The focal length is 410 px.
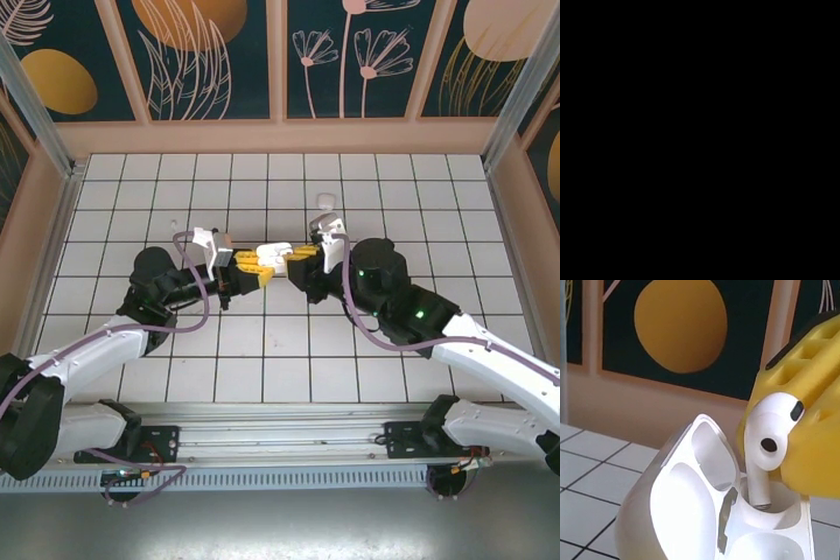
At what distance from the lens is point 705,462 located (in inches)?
4.01

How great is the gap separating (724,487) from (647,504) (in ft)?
0.117

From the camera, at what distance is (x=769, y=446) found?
10.2 cm

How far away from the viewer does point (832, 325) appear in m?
0.138

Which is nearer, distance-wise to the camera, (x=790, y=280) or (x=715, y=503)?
(x=715, y=503)

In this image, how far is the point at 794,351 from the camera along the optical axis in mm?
137

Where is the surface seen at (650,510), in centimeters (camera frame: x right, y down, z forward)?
(-0.8, 1.5, 6.6)

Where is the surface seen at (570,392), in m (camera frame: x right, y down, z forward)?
(-0.260, -0.054, 0.872)

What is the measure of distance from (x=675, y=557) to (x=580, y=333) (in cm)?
81.3

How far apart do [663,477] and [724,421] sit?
27.45 inches

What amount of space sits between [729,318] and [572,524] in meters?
0.420

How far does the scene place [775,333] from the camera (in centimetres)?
70.2

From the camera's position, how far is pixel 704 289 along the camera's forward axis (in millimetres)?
724

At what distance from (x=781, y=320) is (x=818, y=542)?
37.0 cm

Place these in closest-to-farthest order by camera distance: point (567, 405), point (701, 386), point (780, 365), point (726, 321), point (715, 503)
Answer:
point (715, 503) → point (780, 365) → point (726, 321) → point (701, 386) → point (567, 405)

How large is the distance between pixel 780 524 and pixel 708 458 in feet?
0.079

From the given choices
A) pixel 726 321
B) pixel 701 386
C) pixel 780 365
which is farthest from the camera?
pixel 701 386

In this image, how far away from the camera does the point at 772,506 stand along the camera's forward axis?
10.5 cm

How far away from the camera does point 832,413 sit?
0.325 ft

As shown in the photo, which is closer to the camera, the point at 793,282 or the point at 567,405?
the point at 793,282

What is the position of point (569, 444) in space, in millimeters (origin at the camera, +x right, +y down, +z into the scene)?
(-229, 43, 750)

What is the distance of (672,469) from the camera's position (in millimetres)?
81

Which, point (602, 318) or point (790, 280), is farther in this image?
point (602, 318)
